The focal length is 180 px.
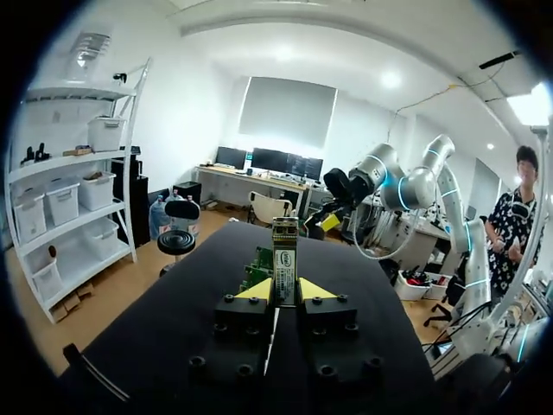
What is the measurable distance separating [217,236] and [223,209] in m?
2.61

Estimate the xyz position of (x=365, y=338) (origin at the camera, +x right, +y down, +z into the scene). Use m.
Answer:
(0.185, 0.290, 0.311)

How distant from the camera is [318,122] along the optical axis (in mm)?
2804

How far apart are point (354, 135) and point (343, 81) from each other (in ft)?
3.15

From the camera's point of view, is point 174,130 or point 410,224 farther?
point 174,130

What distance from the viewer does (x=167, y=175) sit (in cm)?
209.8

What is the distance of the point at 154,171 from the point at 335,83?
3077mm

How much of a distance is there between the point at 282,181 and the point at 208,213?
131.4cm

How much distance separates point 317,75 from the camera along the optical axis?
7.637ft

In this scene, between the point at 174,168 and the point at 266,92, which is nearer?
the point at 174,168

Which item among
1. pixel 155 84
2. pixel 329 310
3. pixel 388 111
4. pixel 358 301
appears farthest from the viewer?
pixel 388 111

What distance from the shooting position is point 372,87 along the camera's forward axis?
7.046ft

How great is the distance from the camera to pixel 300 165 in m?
2.94

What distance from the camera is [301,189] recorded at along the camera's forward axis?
246.9 centimetres

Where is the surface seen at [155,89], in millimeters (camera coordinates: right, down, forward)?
(-1519, -1437, 1364)

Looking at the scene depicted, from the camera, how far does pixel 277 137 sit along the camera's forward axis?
117.87 inches

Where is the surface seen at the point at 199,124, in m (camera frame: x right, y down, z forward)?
(-1.358, -1.370, 2.419)

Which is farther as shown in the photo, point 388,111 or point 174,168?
point 388,111

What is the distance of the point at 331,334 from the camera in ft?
0.21

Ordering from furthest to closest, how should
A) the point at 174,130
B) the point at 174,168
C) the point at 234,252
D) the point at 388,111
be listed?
1. the point at 388,111
2. the point at 174,168
3. the point at 174,130
4. the point at 234,252

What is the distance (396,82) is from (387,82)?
14.0cm

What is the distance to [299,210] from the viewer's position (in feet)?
8.85

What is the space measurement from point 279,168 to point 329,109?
4.492 feet
